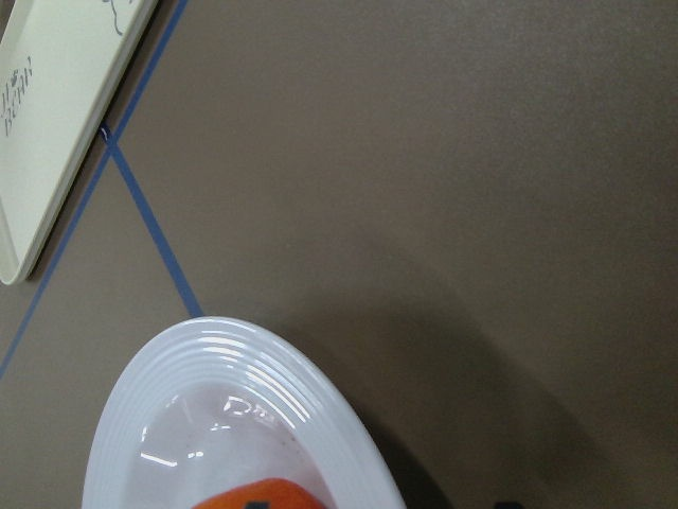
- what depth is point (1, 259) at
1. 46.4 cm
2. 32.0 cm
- 1
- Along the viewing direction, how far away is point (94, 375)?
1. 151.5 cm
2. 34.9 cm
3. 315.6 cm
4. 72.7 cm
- 2
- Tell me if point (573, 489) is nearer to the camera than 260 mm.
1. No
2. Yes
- 2
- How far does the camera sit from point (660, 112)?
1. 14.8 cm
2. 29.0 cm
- 1
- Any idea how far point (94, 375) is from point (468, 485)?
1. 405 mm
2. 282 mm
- 2
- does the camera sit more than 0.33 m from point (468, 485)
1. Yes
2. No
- 2
